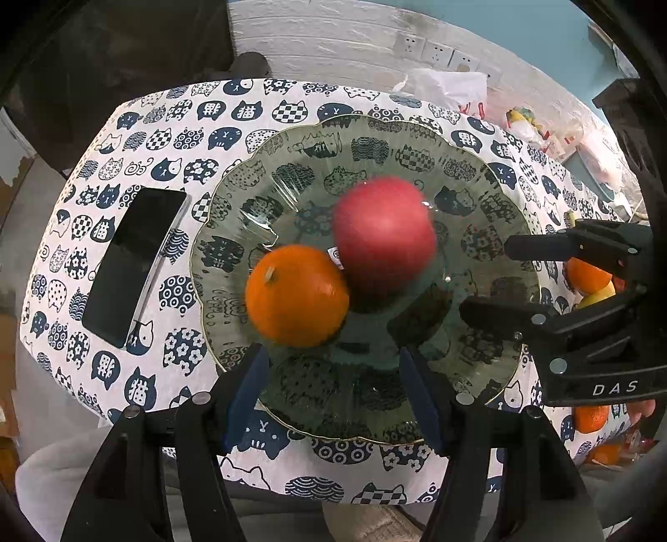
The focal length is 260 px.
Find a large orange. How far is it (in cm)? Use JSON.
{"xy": [297, 298], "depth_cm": 14.1}
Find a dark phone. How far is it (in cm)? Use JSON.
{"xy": [121, 283], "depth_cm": 17.6}
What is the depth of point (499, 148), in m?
0.225
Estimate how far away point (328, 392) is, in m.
0.163
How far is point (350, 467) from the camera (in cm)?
14.0
